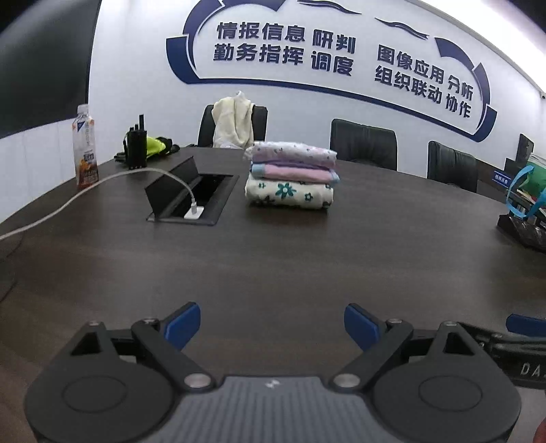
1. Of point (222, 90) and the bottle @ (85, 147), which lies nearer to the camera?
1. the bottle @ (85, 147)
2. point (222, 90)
1
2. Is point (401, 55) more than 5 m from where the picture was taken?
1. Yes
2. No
2
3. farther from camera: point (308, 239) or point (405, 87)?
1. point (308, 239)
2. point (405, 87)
2
